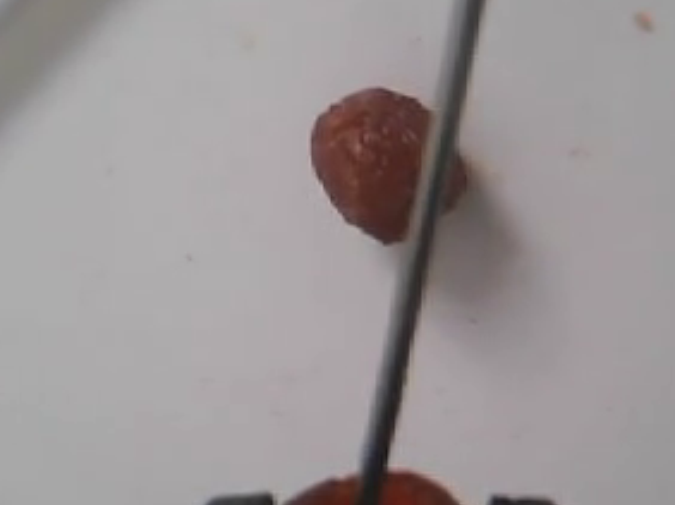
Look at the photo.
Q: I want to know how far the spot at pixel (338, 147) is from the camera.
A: 0.20 m.
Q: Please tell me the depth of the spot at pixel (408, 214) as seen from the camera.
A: 0.20 m.
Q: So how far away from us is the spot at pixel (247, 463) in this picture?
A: 0.24 m.
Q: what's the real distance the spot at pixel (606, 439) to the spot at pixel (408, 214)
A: 0.06 m.
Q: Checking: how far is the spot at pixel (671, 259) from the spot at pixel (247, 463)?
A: 0.09 m.
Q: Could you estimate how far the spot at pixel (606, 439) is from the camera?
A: 0.23 m.
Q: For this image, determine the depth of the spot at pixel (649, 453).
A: 0.22 m.
